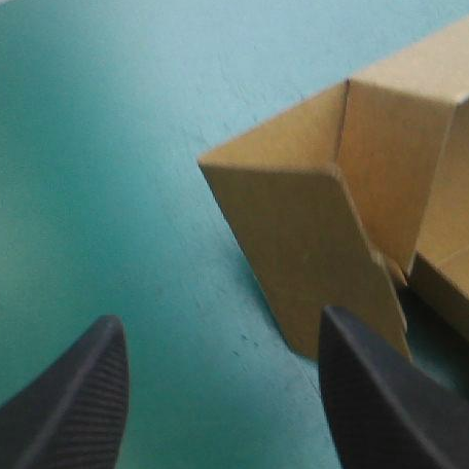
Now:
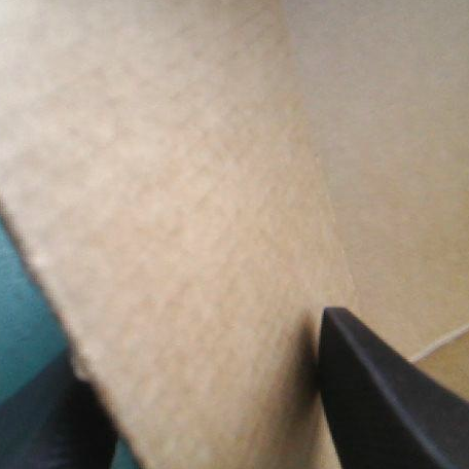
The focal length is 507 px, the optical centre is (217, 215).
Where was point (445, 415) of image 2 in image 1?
on the gripper
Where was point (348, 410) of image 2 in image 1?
on the gripper
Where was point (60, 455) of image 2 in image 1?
on the gripper
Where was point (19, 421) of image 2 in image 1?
on the gripper
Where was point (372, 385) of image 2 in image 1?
on the gripper
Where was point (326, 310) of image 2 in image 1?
on the gripper
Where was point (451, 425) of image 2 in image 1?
on the gripper
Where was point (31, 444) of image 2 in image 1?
on the gripper
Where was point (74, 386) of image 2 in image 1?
on the gripper
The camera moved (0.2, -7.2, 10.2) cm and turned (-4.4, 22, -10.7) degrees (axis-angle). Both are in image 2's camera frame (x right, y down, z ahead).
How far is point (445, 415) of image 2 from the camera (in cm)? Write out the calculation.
In image 1: it moves with the camera, so can't triangulate
Estimated depth ≈ 7.4 cm
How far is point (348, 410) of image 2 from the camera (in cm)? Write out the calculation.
In image 1: it moves with the camera, so can't triangulate
Estimated depth ≈ 9.9 cm
